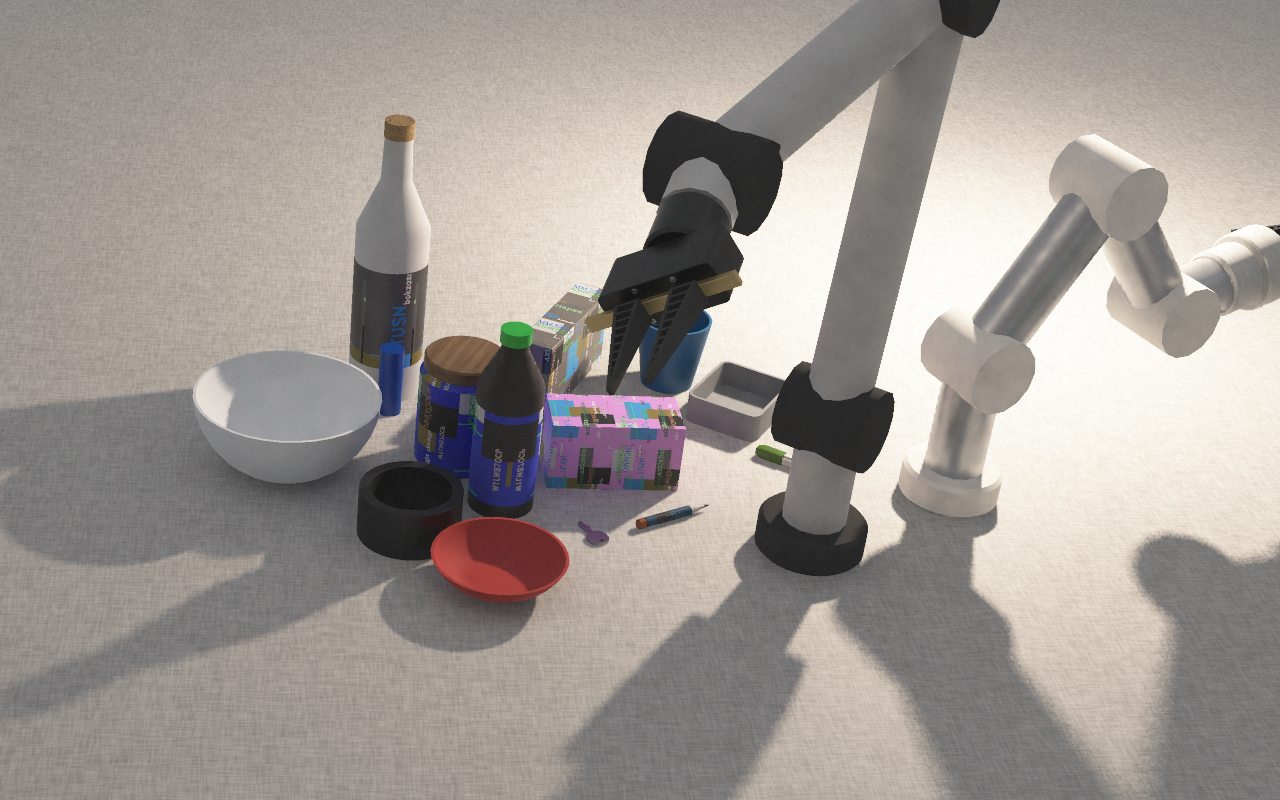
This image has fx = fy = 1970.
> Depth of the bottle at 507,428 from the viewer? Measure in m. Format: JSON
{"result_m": 1.8}
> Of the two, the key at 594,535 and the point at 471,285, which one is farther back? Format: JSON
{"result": "point at 471,285"}
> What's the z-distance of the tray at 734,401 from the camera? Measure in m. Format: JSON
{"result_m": 2.1}
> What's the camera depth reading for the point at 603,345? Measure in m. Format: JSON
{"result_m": 2.2}
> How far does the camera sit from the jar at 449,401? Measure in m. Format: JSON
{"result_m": 1.9}
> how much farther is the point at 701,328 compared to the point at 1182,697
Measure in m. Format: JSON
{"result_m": 0.4}
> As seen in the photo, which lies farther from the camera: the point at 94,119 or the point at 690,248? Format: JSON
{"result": "point at 94,119"}
